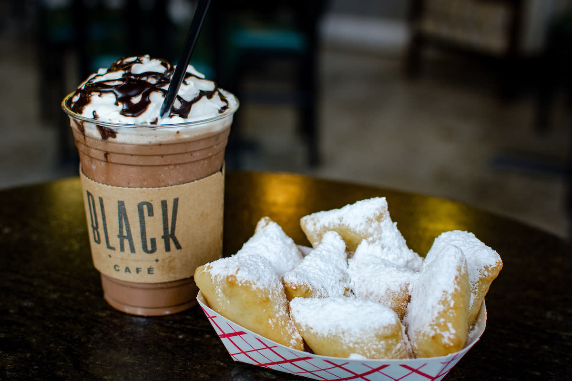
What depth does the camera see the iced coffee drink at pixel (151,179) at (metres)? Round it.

0.47 metres

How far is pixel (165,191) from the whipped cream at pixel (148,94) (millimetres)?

55 millimetres

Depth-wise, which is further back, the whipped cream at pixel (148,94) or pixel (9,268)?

pixel (9,268)

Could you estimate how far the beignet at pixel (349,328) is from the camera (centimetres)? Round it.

41 centimetres

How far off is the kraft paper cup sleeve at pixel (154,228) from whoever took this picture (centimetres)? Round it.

48 centimetres

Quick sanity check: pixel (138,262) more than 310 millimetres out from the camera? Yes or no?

yes

